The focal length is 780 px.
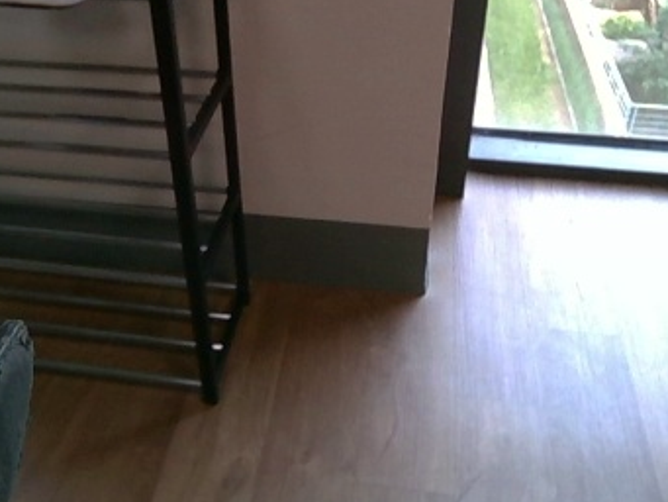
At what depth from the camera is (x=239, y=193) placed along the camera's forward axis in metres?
0.98

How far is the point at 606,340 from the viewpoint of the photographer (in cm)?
108.4

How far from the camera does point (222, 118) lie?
909 millimetres

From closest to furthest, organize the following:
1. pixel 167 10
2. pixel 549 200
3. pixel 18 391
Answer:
pixel 18 391 < pixel 167 10 < pixel 549 200

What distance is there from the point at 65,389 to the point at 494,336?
0.56 m

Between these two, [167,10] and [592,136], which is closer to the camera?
[167,10]

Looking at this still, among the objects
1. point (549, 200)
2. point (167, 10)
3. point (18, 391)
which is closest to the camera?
point (18, 391)

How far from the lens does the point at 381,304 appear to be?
1117mm

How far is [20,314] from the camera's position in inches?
42.06

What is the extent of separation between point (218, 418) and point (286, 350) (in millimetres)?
138

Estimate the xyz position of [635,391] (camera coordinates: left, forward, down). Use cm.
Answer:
(-37.6, 101.5, 17.3)

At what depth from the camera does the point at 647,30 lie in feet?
3.99

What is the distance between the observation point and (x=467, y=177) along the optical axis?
1337mm

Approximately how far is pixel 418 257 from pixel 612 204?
0.45m

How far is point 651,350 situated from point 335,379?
42.3cm

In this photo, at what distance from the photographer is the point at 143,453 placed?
0.92 m

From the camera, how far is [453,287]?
3.763ft

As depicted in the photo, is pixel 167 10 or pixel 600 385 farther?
pixel 600 385

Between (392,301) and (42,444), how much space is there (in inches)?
19.50

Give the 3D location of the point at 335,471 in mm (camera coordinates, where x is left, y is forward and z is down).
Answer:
(-1, 902, 245)

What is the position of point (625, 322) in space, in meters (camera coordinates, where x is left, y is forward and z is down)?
(-0.400, 1.108, 0.096)

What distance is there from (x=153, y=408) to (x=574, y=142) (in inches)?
31.78
